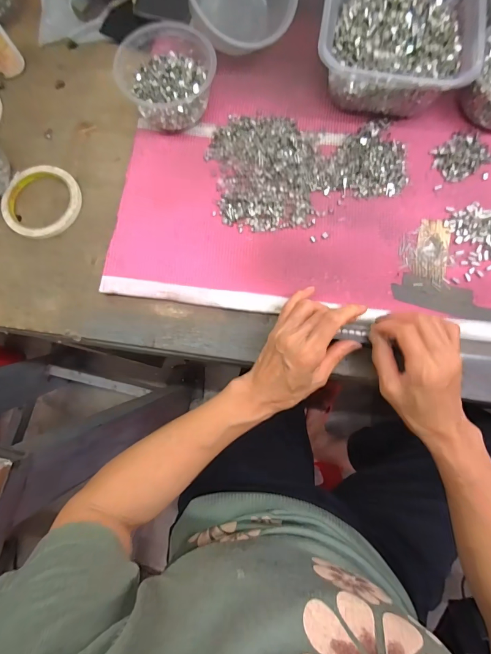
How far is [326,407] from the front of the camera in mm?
982

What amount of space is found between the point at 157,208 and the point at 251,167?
0.127 metres

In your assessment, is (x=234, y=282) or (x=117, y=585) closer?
(x=117, y=585)

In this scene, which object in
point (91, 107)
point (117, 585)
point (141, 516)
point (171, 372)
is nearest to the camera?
point (117, 585)

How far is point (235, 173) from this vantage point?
0.427m

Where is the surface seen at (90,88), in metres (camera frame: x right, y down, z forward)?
(-0.215, -0.330, 0.473)

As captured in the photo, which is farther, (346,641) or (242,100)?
(242,100)

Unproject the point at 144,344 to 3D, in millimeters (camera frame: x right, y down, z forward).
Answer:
(-118, 20, 400)

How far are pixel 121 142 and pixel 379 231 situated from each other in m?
0.351

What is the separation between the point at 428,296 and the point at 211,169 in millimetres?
302

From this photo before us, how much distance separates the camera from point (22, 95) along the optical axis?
47.6 centimetres

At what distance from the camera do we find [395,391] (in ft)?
1.078

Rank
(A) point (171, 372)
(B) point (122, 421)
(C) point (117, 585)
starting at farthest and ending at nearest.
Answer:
1. (A) point (171, 372)
2. (B) point (122, 421)
3. (C) point (117, 585)

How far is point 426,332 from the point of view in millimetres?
319

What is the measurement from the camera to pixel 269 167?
42.4cm

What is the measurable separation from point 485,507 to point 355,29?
0.535 metres

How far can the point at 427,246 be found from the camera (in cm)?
40.1

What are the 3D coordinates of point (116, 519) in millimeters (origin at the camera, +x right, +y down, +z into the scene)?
(-122, 182, 323)

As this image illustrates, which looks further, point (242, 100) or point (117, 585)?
point (242, 100)

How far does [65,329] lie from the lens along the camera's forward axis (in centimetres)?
41.1

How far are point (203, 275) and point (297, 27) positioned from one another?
34.2 centimetres

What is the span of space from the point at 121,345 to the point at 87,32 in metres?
0.450

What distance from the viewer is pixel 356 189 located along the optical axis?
415mm
